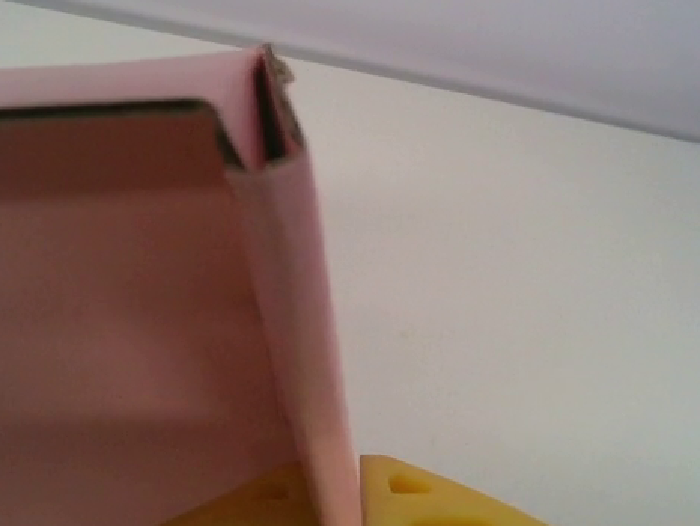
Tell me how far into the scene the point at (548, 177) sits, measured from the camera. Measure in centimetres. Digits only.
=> 45.2
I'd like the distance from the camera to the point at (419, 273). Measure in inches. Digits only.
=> 13.7
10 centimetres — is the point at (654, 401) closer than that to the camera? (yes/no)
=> no
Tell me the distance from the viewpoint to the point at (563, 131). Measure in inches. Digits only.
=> 19.8
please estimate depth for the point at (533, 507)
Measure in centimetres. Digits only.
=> 27.5
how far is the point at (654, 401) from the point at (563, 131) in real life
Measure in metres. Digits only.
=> 0.251
